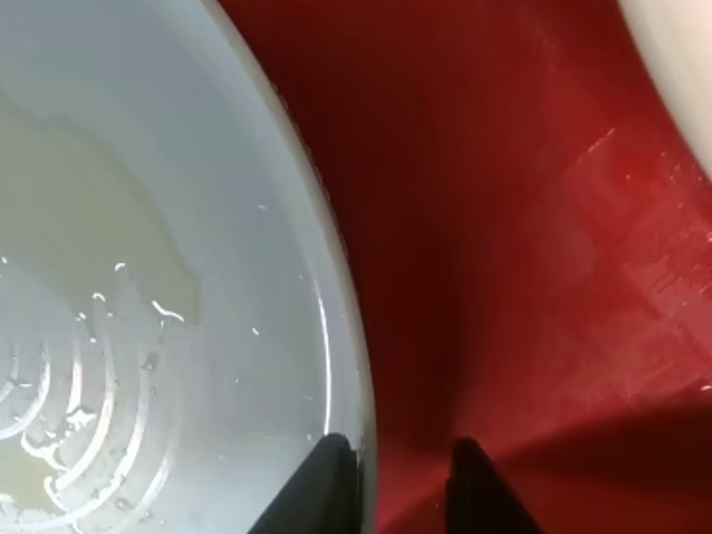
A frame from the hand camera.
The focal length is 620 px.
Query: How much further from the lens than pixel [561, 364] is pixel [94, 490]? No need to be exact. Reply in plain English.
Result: It's 31 millimetres deeper.
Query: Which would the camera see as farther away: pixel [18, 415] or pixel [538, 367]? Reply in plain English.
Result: Probably pixel [18, 415].
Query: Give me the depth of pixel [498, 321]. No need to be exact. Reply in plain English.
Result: Around 94 millimetres.
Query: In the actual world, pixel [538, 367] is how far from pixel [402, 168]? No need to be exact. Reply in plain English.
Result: 37 millimetres or so.
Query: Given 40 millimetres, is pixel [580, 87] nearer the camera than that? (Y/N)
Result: N.
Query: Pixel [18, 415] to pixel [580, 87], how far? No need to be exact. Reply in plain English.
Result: About 117 millimetres.
